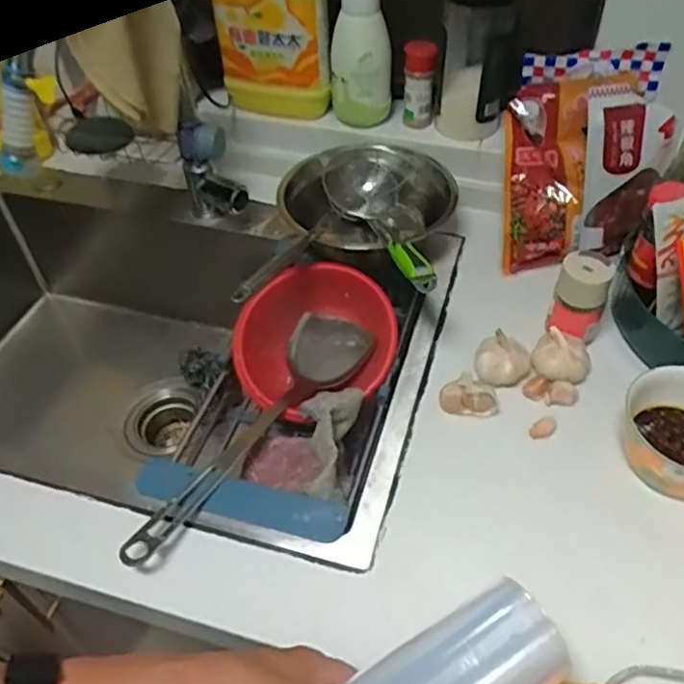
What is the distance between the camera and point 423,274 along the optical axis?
0.574 m

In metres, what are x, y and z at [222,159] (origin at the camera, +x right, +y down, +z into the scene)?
(-0.148, -0.226, 0.776)

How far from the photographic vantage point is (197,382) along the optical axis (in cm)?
87.5

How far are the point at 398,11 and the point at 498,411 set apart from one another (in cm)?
48.2

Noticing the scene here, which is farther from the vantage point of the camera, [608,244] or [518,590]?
[608,244]

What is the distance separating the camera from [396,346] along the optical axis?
2.183ft

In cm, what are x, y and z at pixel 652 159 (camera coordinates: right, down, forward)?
(33.4, -19.6, 65.4)

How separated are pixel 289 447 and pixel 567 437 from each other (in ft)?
0.894

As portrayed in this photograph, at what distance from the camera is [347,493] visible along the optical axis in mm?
583

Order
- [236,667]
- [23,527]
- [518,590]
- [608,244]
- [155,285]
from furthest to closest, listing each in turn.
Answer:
[155,285] → [608,244] → [23,527] → [518,590] → [236,667]

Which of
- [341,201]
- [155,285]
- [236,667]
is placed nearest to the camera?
[236,667]

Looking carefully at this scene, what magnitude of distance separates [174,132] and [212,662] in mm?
625

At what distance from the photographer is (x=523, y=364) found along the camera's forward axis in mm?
615

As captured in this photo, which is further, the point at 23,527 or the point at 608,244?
the point at 608,244

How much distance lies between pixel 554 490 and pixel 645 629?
0.128 m

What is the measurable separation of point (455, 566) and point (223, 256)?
0.776 m

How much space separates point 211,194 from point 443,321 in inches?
12.59

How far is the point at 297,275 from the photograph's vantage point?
70.5 centimetres

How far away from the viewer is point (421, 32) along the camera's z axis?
2.475ft

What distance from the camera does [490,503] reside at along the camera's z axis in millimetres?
547

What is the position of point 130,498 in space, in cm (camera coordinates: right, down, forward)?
(-18.8, 13.9, 57.6)

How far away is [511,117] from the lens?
2.208ft

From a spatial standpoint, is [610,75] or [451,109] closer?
[610,75]
